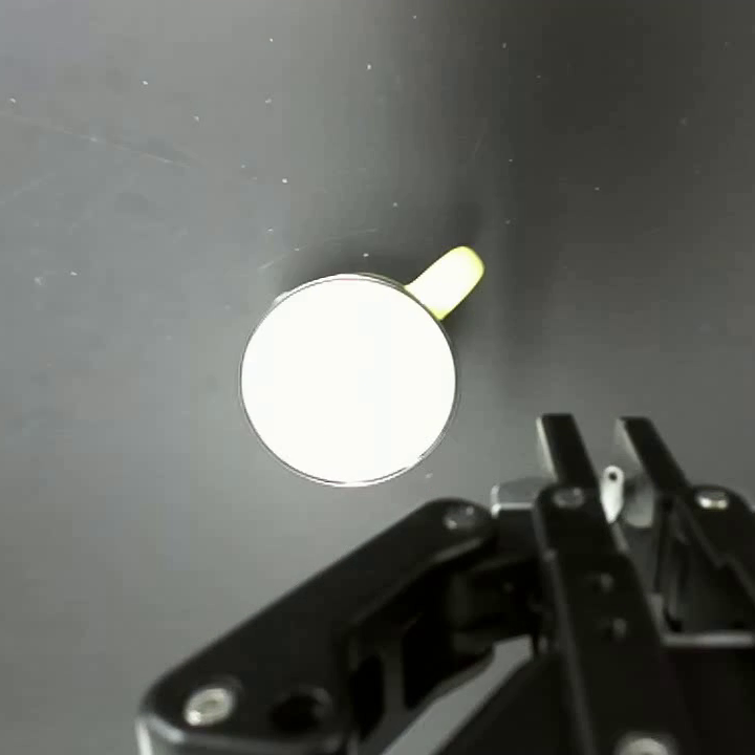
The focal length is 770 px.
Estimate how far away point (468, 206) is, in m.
0.41
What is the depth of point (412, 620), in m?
0.11
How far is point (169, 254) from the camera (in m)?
0.40
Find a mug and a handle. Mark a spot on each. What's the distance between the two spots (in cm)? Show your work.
Mug: pixel (348, 370), depth ≈ 33.7 cm
Handle: pixel (441, 286), depth ≈ 34.4 cm
Offset across the image ≈ 5.5 cm
Depth offset = 34.4 - 33.7 = 0.7 cm
Straight-line distance = sqrt(offset across the image^2 + depth offset^2) = sqrt(5.5^2 + 0.7^2) = 5.5 cm
